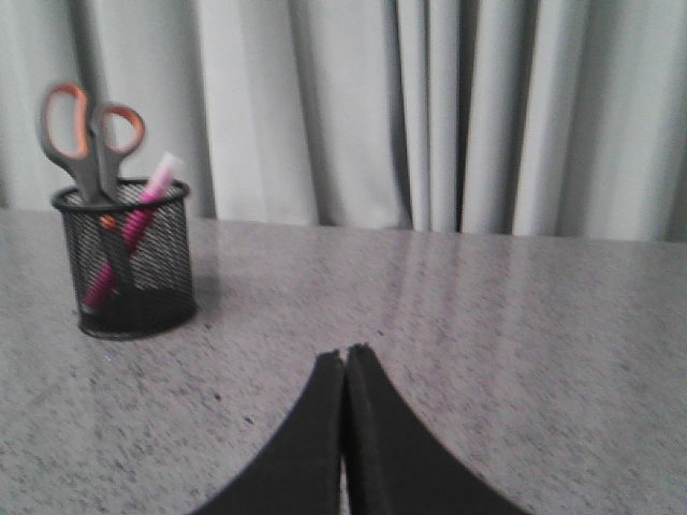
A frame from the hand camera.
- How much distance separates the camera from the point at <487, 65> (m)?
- About 0.56 m.
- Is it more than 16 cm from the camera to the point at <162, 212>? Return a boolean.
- True
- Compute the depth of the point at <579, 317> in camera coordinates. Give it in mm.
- About 398 mm.
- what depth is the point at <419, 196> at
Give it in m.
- About 0.61 m.
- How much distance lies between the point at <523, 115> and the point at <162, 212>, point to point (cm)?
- About 42 cm.
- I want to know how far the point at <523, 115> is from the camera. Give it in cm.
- About 59 cm.
